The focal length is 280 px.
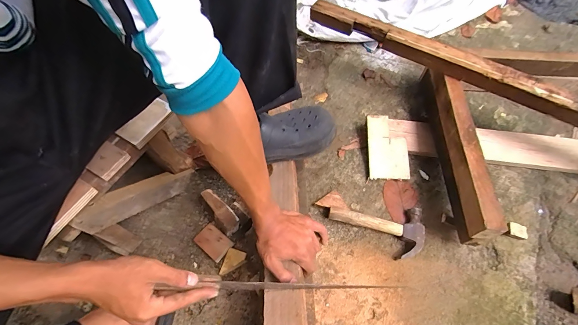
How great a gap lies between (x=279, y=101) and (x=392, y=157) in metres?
0.40

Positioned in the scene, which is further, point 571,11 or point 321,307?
point 571,11

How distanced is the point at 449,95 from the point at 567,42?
739 millimetres

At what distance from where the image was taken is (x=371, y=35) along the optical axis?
0.78 m

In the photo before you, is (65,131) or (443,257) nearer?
(65,131)

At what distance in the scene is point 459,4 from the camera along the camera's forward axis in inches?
37.91

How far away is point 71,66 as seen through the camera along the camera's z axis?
0.34 meters

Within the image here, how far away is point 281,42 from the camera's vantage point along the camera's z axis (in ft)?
1.32

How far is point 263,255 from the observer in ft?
1.49

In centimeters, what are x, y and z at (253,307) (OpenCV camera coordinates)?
(-7.6, 30.8, 60.1)

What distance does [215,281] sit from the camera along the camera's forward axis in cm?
38.9

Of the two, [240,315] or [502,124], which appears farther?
[502,124]

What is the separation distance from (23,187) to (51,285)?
137 millimetres

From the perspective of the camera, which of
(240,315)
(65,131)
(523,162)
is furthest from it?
(523,162)

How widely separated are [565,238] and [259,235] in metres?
0.74

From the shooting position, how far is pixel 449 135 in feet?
2.20

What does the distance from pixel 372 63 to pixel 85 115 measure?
0.84 meters

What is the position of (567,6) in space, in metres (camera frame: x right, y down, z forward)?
(1.110, -0.622, 1.133)

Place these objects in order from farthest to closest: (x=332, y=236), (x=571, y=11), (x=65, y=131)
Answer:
(x=571, y=11), (x=332, y=236), (x=65, y=131)

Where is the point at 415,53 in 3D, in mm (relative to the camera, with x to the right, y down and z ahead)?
(326, -281, 731)

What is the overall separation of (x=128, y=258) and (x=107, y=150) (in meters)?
0.23

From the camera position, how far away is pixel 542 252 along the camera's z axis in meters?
0.67

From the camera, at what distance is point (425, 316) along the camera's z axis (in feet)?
1.93
